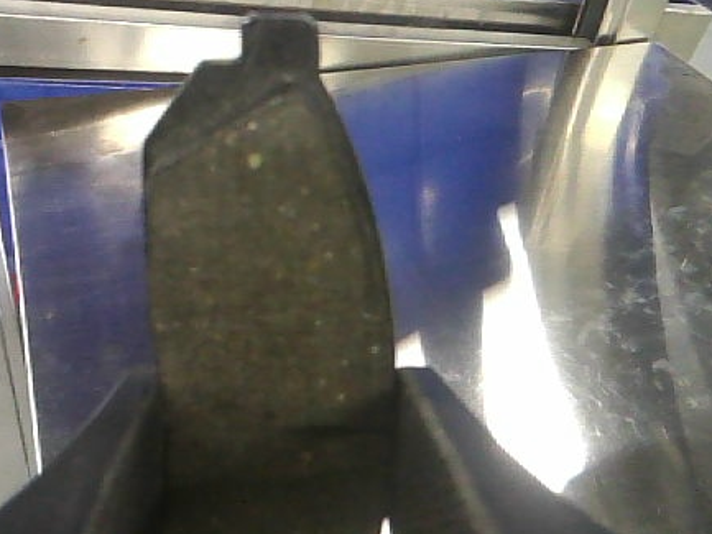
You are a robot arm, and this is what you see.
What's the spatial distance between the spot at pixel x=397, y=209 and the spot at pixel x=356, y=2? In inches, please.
My estimate is 10.2 inches.
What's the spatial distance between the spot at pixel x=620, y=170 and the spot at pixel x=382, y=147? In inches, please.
My estimate is 7.0 inches.
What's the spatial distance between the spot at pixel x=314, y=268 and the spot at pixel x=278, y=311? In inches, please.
My estimate is 0.3 inches.
